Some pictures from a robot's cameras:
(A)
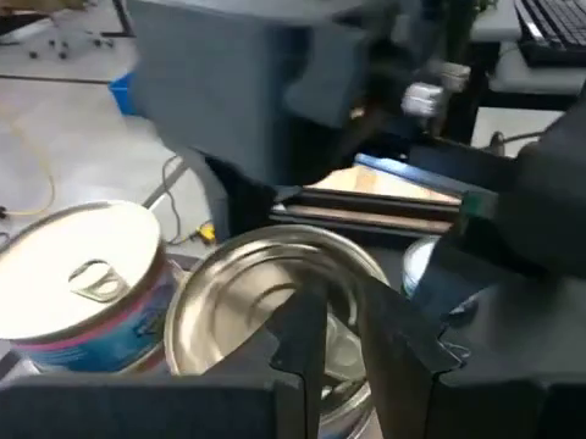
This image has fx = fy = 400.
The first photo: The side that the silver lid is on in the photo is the left.
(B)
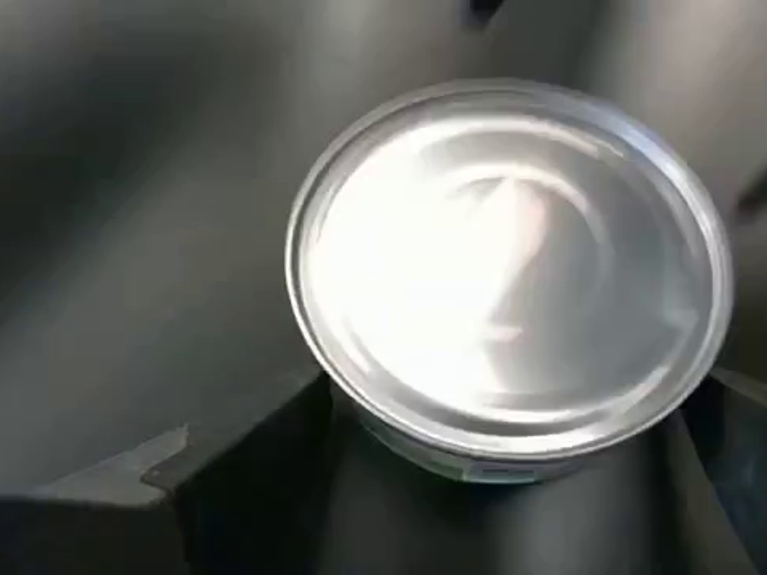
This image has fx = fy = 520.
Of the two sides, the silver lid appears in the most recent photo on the right.
